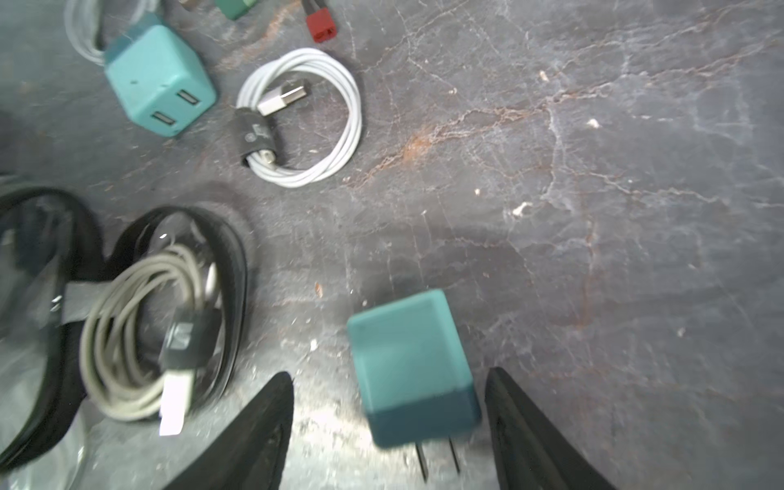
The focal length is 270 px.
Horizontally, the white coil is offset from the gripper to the left.
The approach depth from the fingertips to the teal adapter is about 0.3 inches.
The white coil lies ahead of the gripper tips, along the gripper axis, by 3.1 inches.
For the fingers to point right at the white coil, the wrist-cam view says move up.
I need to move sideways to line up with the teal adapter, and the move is 0.3 inches to the right.
